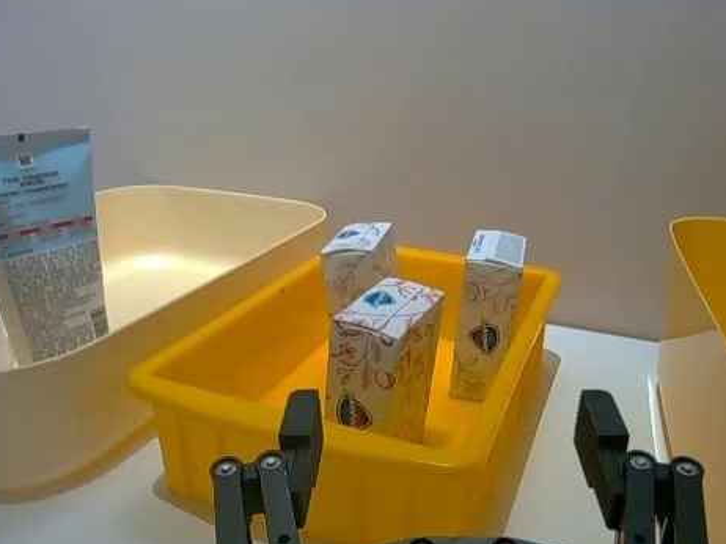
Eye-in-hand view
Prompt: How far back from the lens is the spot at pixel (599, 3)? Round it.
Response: About 43 cm.

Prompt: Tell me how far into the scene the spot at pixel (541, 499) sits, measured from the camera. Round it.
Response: About 33 cm.

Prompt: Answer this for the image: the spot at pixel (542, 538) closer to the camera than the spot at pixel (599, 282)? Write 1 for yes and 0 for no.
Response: 1

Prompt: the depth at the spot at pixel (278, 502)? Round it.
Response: About 14 cm.

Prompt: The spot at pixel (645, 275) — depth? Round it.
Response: About 48 cm.

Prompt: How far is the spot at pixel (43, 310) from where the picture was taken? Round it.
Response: About 37 cm.

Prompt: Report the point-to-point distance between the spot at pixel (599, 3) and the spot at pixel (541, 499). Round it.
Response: About 34 cm.

